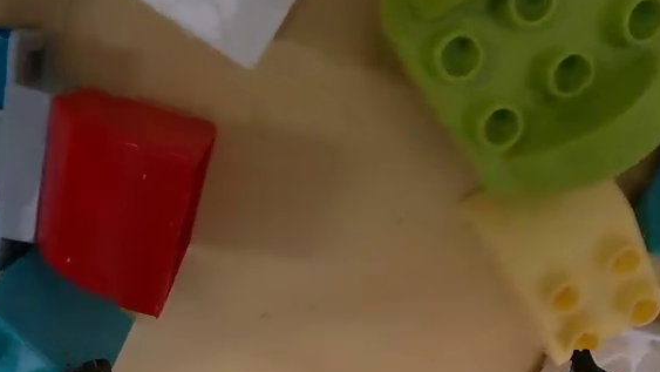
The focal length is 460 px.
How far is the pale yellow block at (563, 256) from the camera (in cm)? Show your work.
Physical size ≈ 3.2 cm
Edge pixels: (510, 282), (635, 221)
Size in the image = √((635 − 510)² + (282 − 221)²) = 139 px
Depth = focal length × physical size / size in the image = 460 × 3.2 / 139 = 10.6 cm
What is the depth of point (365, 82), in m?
0.106
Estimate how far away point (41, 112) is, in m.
0.084
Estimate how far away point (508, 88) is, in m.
0.089
